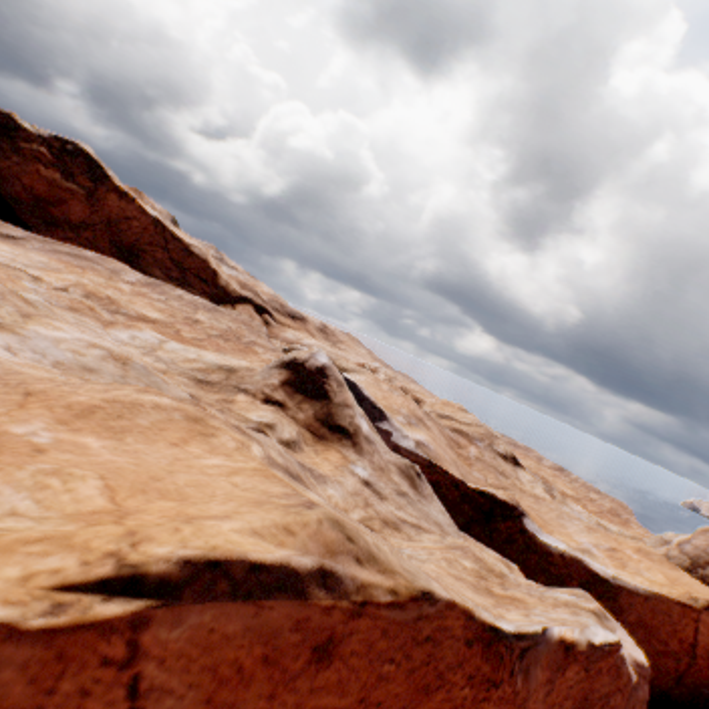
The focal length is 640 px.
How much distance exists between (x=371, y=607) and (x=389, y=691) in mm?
1385

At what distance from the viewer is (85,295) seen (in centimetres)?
3027

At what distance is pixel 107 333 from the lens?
2598 centimetres

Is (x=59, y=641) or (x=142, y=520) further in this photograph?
(x=142, y=520)

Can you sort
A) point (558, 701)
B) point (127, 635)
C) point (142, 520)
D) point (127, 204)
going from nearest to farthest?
point (127, 635), point (142, 520), point (558, 701), point (127, 204)

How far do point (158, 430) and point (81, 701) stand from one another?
18.5 feet

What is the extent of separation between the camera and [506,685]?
36.9 ft

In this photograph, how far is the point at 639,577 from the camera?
31.5 metres

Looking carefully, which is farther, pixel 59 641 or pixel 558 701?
pixel 558 701

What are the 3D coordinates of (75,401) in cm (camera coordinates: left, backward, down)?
(476, -1109, 83)

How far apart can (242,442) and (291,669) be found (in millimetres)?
5537

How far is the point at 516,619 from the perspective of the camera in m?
14.9

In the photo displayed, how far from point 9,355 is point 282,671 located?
10390mm

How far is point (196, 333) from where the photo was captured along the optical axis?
31696 mm

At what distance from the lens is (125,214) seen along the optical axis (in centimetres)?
4926

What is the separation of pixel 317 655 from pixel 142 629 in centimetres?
243

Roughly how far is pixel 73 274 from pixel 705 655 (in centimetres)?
3577

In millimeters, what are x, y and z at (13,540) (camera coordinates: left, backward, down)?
(3604, -6850, 1982)

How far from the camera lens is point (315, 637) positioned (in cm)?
788

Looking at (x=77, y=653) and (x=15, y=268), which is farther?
(x=15, y=268)

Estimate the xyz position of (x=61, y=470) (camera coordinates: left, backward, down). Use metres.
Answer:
(3.97, -8.80, 1.59)

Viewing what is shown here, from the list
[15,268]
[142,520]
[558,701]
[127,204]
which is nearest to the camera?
[142,520]

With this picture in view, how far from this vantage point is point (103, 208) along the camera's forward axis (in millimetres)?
48882
